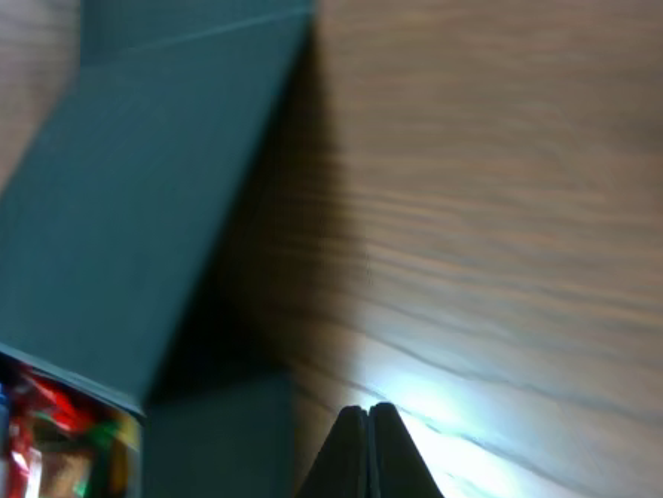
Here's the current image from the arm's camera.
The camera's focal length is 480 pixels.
For the fingers to line up with the box located at column 70, row 292, the hand should shift 0.126m left.
Ignoring sideways offset, the box located at column 70, row 292 is ahead of the fingertips along the gripper's axis by 0.110m.
